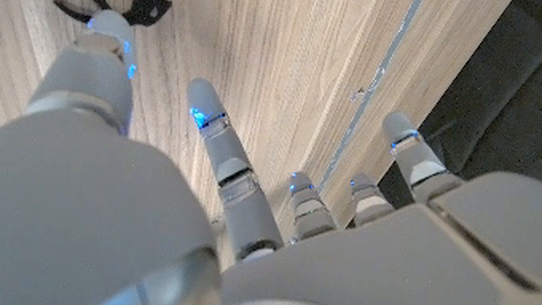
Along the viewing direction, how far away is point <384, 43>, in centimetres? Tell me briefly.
The depth of point <384, 43> is 40.6 centimetres.

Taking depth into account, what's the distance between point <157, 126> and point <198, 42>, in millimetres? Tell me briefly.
The direct distance between point <157, 126> and point <198, 42> works out to 76 millimetres.

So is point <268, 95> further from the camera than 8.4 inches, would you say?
Yes

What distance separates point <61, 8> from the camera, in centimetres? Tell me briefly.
The depth of point <61, 8> is 18.3 centimetres.

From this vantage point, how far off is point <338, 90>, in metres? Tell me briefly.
In this image, the depth of point <338, 90> is roughly 0.418 metres.

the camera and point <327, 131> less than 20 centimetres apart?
No

